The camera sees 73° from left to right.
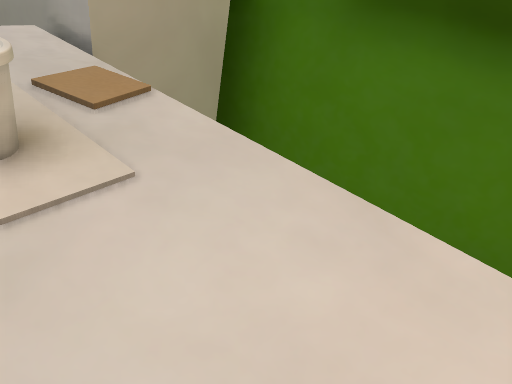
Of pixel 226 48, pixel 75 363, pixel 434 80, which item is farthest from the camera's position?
pixel 226 48

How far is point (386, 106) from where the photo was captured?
0.796 meters

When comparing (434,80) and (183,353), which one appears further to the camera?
(434,80)

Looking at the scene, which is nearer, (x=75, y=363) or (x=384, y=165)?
(x=75, y=363)

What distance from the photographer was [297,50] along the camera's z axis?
0.885 metres

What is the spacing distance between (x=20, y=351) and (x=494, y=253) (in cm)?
87.3

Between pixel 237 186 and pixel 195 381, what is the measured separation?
18.0 centimetres

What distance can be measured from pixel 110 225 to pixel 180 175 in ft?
0.285

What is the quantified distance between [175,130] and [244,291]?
0.759 feet

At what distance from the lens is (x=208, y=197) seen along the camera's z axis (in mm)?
299

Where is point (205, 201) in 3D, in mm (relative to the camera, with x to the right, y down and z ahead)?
(-43, 8, 294)

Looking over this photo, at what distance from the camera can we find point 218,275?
0.755 ft

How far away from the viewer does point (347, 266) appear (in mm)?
259

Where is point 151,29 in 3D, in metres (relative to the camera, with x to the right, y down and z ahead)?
(-0.204, -0.317, 0.675)

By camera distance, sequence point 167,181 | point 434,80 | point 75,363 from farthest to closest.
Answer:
point 434,80
point 167,181
point 75,363

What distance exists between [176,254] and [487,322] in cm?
21.9

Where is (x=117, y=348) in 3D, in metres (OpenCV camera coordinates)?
(-0.072, 0.081, 0.179)

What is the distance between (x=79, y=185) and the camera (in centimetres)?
27.4

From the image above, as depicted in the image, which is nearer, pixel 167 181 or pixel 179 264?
pixel 179 264

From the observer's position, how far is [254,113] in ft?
3.429

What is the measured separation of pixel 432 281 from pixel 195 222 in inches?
7.33

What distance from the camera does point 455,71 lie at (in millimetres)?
688

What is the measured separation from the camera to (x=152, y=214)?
0.269 meters
